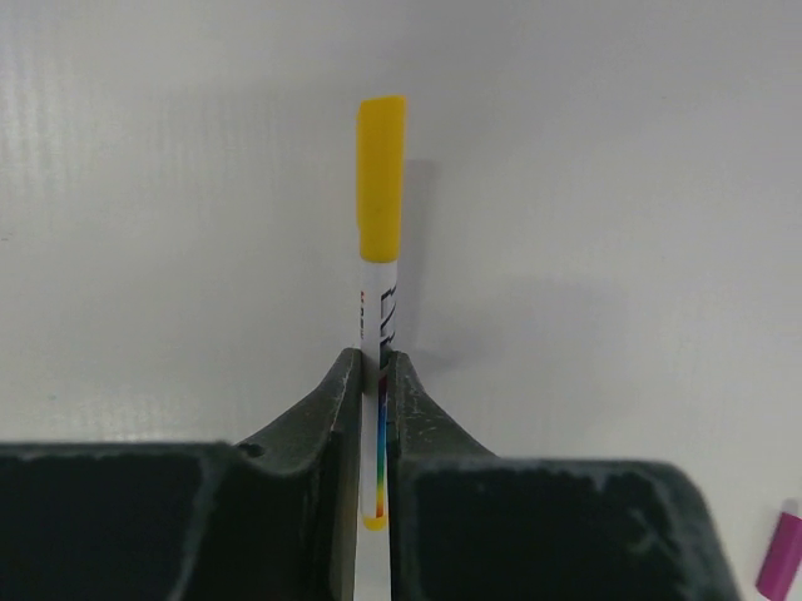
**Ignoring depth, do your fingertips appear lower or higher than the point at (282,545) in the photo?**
higher

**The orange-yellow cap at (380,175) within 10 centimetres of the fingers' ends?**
yes

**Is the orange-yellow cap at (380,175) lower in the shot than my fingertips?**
no

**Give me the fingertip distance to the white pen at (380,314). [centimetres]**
2.1

